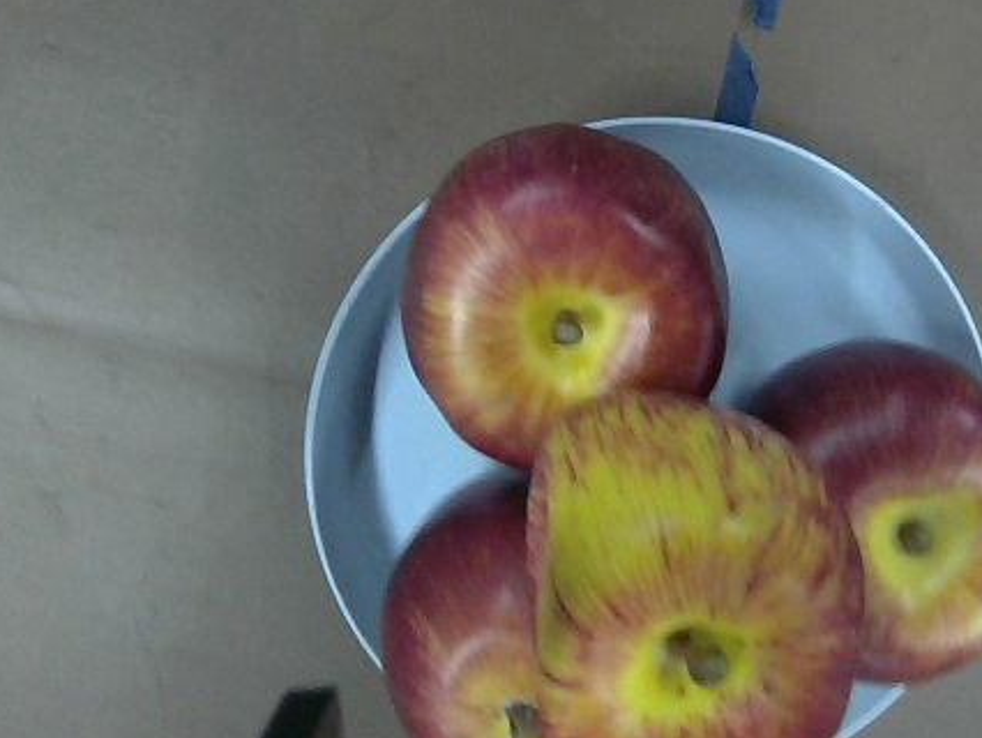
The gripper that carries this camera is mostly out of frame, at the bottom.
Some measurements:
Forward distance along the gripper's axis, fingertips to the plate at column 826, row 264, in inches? approx. 5.3 in
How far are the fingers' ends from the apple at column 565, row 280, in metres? approx. 0.092 m
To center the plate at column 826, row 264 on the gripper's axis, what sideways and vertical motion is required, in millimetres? right: 53 mm, then up: 58 mm
